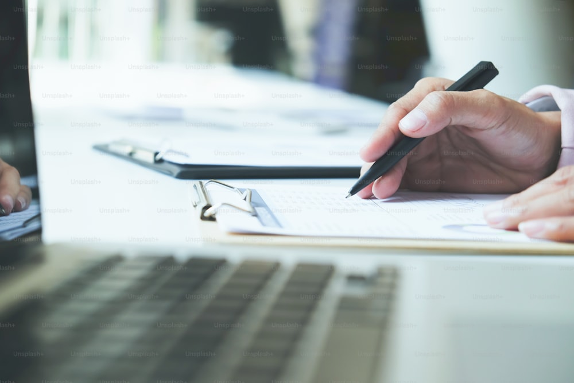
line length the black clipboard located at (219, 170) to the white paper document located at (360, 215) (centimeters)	17.2
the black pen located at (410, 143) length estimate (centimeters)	14.8
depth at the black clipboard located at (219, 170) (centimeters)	63.9
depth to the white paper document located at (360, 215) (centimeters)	50.9
